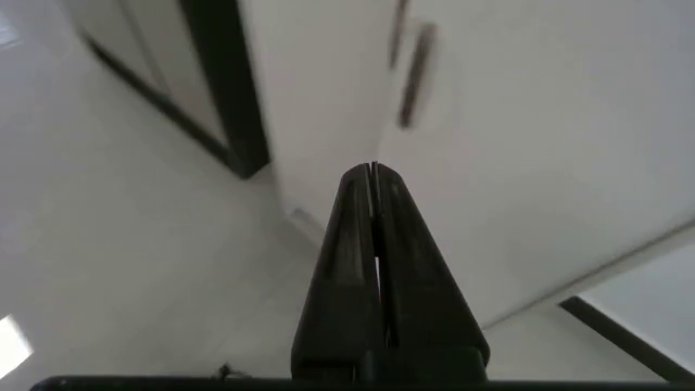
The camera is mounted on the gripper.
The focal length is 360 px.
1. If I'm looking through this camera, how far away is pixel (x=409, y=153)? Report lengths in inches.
19.0 in
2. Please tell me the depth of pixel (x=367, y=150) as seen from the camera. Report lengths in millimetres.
553 mm
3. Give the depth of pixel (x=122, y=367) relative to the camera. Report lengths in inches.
36.5 in
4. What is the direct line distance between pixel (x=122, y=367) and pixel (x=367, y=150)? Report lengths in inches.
35.2 in
